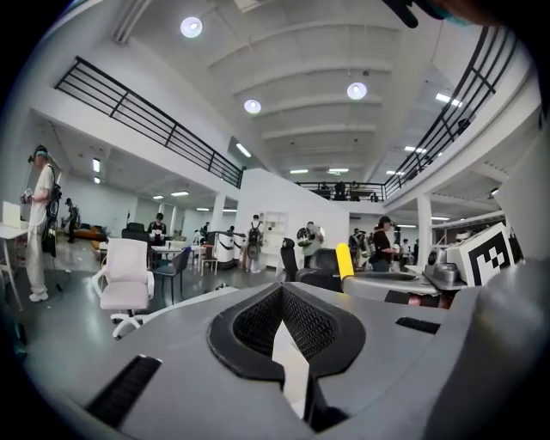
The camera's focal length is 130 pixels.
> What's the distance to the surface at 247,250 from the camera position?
Roughly 12.6 ft.
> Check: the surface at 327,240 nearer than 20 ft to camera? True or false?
True.
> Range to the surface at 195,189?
Somewhere near 14.5 ft.
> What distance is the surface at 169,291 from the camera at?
The camera is 5.4 ft from the surface at 169,291.
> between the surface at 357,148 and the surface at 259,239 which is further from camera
The surface at 357,148 is deeper.
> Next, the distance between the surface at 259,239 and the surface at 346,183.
Roughly 15.2 ft.
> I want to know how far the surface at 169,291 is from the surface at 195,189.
Close to 12.8 ft.
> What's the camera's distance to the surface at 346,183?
About 18.0 ft.
